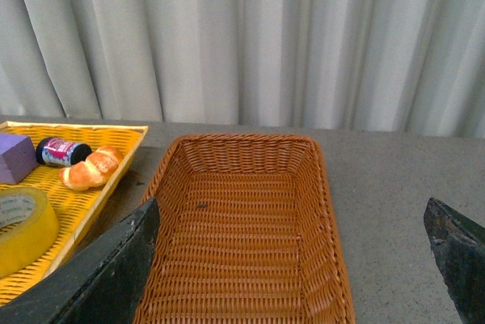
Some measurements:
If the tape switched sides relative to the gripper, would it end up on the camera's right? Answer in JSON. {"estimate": "yes"}
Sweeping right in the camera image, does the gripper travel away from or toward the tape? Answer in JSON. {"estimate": "away from"}
